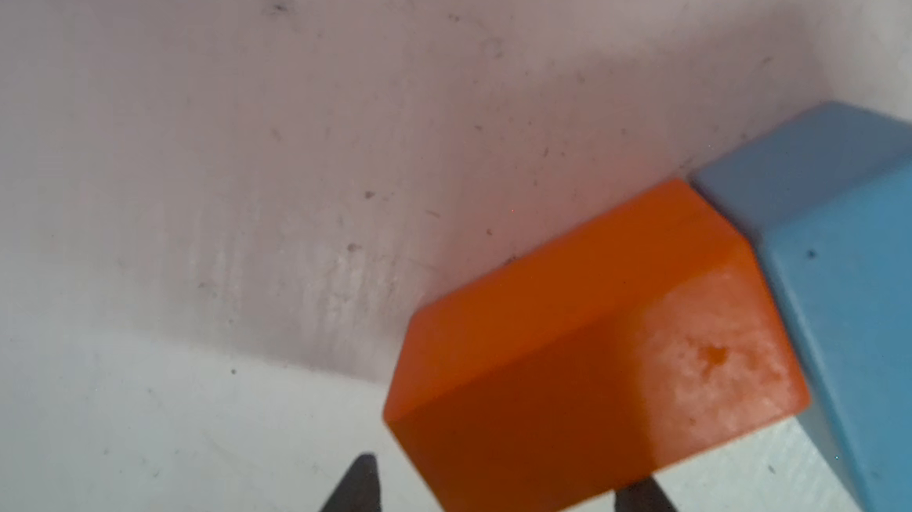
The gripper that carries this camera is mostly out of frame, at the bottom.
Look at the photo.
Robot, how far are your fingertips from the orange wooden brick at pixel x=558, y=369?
~0.033 m
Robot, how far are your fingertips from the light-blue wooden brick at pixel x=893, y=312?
~0.069 m
